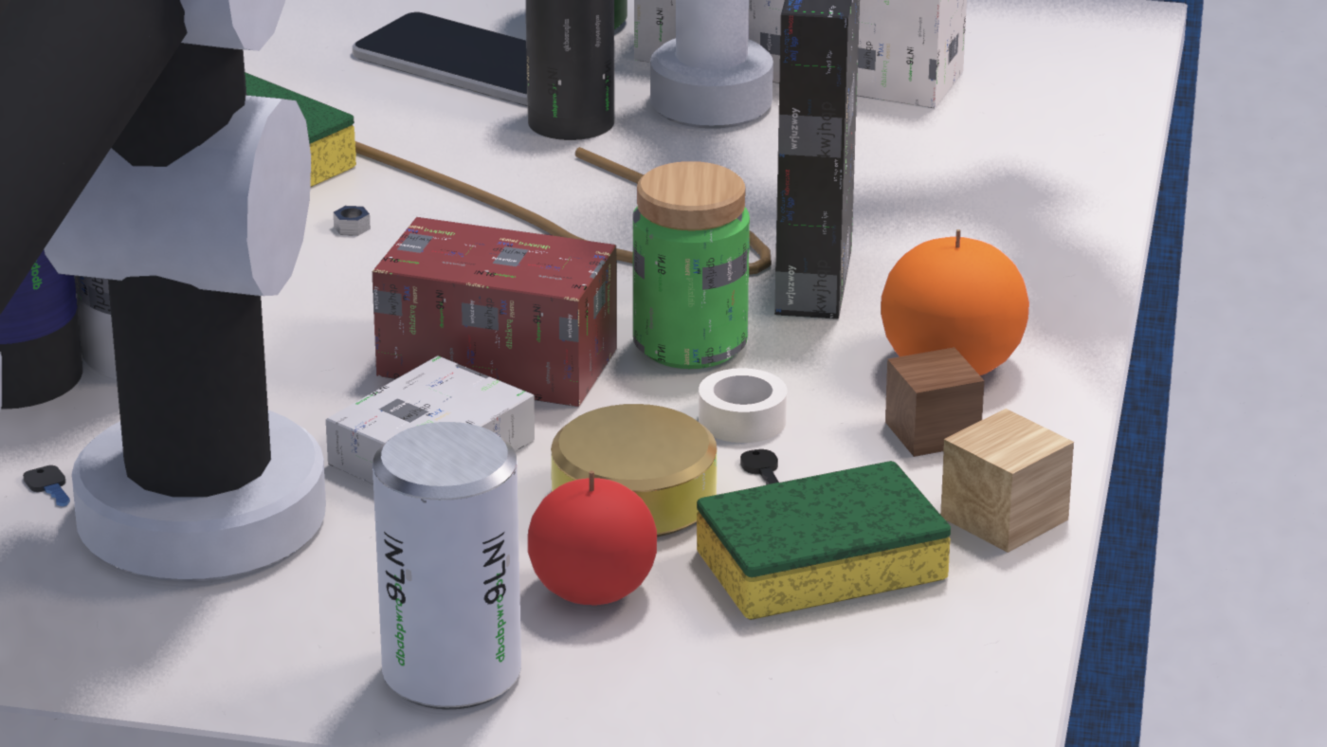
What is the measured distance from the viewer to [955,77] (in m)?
2.21

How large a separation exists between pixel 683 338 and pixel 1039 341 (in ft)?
0.67

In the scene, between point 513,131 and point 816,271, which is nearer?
point 816,271

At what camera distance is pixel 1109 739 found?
2648 millimetres

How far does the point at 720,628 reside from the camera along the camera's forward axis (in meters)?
1.65

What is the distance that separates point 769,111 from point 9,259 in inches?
32.13

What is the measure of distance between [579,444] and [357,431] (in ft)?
0.39

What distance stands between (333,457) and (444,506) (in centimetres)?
25.9

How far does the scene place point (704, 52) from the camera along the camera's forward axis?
2.13 meters

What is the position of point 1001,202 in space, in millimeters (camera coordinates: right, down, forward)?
(205, -104, 2056)

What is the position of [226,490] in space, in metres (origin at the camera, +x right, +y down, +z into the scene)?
(-0.218, 0.058, 1.691)

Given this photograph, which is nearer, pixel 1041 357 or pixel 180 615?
pixel 180 615

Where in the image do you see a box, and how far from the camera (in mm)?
(815, 154), 1876 mm

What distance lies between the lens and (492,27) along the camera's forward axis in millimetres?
2285

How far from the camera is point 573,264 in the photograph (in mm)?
1840

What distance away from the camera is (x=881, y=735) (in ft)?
5.16

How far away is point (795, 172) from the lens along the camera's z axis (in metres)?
1.88

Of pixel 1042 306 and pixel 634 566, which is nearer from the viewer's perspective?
pixel 634 566
